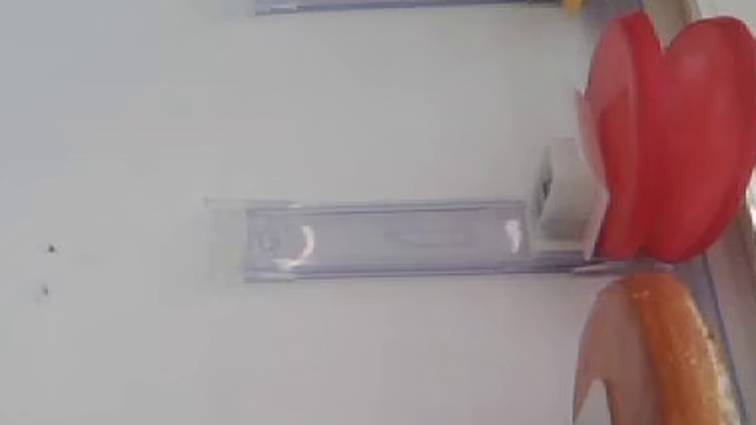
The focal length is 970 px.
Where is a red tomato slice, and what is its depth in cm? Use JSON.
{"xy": [627, 76], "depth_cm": 31.0}
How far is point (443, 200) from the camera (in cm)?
38.8
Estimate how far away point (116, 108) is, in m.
0.424
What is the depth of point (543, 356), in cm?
35.0
